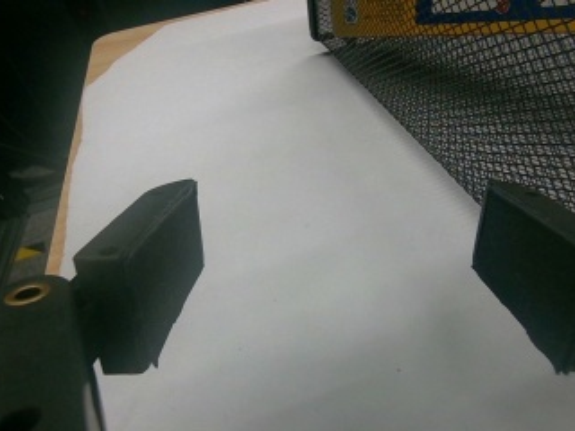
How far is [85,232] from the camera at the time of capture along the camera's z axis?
8.03 inches

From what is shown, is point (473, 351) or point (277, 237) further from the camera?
point (277, 237)

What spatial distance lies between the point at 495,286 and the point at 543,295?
1.8cm

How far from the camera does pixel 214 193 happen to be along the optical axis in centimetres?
21.1

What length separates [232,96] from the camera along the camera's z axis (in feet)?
0.93

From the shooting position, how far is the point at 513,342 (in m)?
0.13

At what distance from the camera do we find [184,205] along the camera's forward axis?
0.10 m

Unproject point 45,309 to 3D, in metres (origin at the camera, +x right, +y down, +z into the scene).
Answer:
(-0.039, 0.015, 0.066)

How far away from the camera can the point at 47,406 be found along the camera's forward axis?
0.05 meters

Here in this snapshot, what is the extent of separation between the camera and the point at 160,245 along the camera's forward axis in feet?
0.28

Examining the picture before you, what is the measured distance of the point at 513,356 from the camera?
126 millimetres

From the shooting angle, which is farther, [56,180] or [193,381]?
[56,180]

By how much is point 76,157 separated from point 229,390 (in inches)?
7.63

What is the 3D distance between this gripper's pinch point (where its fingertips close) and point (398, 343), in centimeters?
6.4

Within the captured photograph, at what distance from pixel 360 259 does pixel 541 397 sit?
0.260ft

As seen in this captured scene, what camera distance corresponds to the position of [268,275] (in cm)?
16.7

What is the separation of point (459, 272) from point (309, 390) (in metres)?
0.07

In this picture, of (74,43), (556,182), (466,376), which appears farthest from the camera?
(74,43)

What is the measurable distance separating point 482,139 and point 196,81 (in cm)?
21.4

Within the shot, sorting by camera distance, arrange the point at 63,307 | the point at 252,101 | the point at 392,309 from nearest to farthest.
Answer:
the point at 63,307 → the point at 392,309 → the point at 252,101

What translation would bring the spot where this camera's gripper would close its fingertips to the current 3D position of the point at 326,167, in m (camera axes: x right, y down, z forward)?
(0.009, -0.021, 0.105)

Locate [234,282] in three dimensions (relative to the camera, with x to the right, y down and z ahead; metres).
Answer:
(-0.022, 0.029, 0.167)

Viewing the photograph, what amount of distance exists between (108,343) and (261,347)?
2.94 inches

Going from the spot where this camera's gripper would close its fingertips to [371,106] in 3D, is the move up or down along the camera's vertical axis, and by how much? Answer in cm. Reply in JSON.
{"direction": "up", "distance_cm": 6.6}

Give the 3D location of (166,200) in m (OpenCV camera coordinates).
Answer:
(-0.029, -0.004, 0.095)

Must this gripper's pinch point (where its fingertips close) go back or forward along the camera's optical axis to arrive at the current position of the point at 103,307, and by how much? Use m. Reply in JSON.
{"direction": "back", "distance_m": 0.032}

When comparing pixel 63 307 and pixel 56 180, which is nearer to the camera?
pixel 63 307
